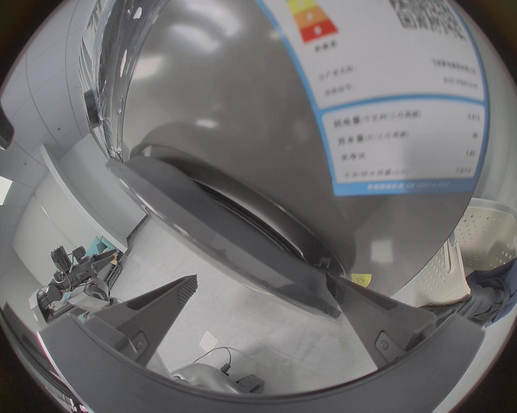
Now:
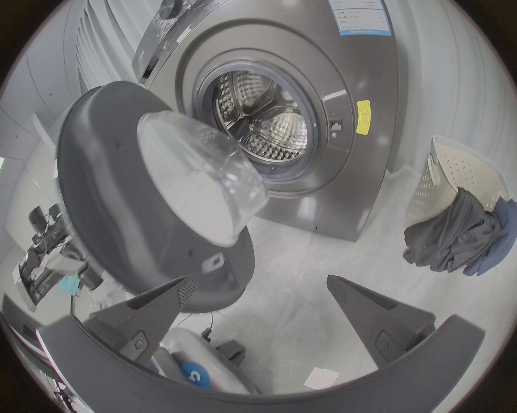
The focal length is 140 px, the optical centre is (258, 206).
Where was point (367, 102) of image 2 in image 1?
[368, 273]
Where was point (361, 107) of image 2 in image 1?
[357, 275]
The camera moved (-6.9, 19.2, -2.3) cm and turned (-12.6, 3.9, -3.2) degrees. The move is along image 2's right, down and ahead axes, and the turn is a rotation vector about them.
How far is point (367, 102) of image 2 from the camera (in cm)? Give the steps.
In image 1: (368, 273)
Lens distortion: too large to triangulate
Depth: about 13.8 cm
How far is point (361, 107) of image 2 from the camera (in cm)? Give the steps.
In image 1: (357, 275)
Lens distortion: too large to triangulate
Depth: about 15.0 cm
